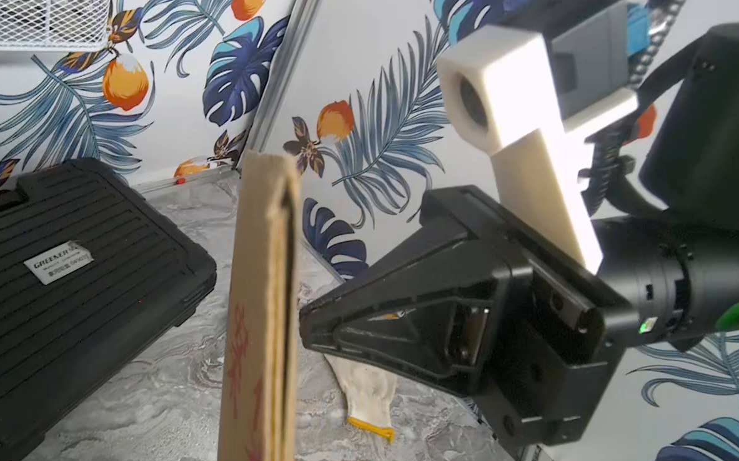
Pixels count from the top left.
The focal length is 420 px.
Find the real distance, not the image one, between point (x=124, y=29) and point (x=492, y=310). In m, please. It's about 0.59 metres.
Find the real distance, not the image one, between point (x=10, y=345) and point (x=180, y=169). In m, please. It's about 0.51 metres.
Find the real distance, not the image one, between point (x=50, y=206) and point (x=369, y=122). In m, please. It's about 0.53 metres.
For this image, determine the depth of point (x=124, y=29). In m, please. Its depth is about 0.53 metres.
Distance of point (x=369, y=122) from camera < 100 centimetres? Yes
